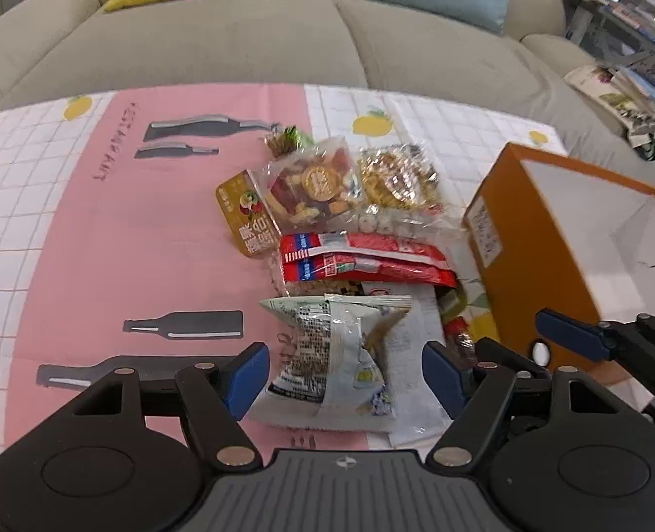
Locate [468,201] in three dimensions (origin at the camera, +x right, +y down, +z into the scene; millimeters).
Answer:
(170, -78, 418)

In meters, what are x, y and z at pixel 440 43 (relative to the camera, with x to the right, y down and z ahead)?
(0.263, -0.531, 0.728)

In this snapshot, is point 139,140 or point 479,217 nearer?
point 479,217

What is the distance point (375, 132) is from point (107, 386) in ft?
1.496

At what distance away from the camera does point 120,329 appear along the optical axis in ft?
0.861

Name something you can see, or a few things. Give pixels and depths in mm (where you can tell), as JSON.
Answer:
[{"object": "golden snack bag", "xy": [398, 179], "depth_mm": 373}, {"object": "white paper sheet", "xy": [413, 327], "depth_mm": 278}, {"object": "cluttered desk", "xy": [630, 16]}, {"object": "white-green bag", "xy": [339, 361], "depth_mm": 212}, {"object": "empty orange box", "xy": [566, 238]}, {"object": "red packet", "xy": [364, 263], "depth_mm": 277}]

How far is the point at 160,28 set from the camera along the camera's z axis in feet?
1.909

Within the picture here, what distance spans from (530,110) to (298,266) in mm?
673

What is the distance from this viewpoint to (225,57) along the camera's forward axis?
21.24 inches

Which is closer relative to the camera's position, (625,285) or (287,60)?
(625,285)

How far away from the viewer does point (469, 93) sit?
614 mm

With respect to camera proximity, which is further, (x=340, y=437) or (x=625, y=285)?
(x=625, y=285)

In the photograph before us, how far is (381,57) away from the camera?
2.107ft

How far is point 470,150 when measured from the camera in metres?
0.487

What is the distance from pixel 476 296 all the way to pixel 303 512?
1.061ft

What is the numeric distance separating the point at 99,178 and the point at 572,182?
0.532 metres

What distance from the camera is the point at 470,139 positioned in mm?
508

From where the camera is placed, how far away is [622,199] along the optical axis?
0.366m
